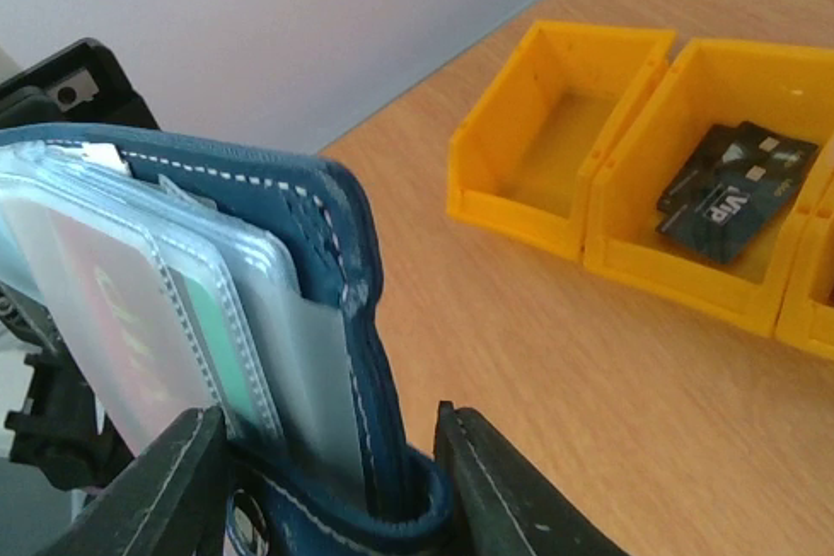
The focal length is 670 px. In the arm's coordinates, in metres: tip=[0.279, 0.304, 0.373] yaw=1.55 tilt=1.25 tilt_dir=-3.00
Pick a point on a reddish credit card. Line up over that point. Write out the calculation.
Reddish credit card: pixel (120, 295)
Going straight down, the gripper lands at: (330, 442)
Offset right in the image ~ -0.030 m
Offset up in the image ~ 0.023 m
Image right, in the arm's axes = (cos(yaw), sin(yaw)) = (cos(1.55), sin(1.55)) = (0.021, 1.000)
Image up, in the arm's axes = (-sin(yaw), cos(yaw)) = (-1.000, 0.021)
Move = offset right * image right + offset up * image up = -0.030 * (0.021, 1.000) + 0.023 * (-1.000, 0.021) = (-0.024, -0.030) m
Target = tip + move = (0.279, 0.304) + (-0.024, -0.030) = (0.255, 0.274) m
Distance to move = sqrt((-0.024)**2 + (-0.030)**2) = 0.038 m
Lined up before the move (within 0.02 m)? 0.038 >= 0.02, so no
